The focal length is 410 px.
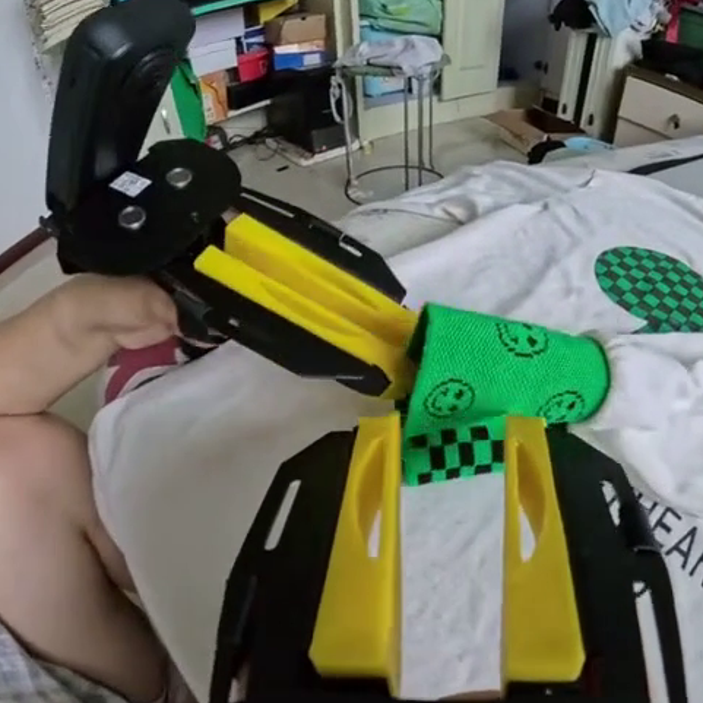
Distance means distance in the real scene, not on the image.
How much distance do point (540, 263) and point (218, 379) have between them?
270 millimetres

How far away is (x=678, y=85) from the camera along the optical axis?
1054 mm

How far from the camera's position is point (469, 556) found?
175 mm

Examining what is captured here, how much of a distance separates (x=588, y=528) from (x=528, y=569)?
17 mm

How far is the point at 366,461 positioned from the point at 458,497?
125 mm

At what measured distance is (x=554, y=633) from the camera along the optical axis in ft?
0.162

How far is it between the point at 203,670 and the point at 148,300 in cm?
17.5

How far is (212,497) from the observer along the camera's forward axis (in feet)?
0.731

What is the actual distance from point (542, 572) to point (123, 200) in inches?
6.79

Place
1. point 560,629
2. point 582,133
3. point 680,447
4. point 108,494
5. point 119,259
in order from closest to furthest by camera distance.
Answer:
point 560,629, point 119,259, point 680,447, point 108,494, point 582,133

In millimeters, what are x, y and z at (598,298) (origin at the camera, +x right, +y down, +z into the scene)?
(193, -48, 287)

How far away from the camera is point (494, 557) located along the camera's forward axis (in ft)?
0.564

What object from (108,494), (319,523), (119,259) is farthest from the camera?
(108,494)

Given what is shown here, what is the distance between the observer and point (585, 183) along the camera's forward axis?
0.436m

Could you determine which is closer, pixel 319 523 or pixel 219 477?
pixel 319 523

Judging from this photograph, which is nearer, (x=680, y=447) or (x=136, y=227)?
(x=136, y=227)

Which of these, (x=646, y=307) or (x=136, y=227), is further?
(x=646, y=307)

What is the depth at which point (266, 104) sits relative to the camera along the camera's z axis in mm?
1978

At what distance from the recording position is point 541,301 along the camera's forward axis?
29.1 cm

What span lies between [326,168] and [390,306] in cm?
183.5

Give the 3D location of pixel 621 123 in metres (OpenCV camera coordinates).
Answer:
(1.032, -1.003, 1.330)

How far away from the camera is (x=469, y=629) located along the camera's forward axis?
0.151 meters

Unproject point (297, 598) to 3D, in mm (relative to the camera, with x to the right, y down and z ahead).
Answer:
(-12, 43, 66)
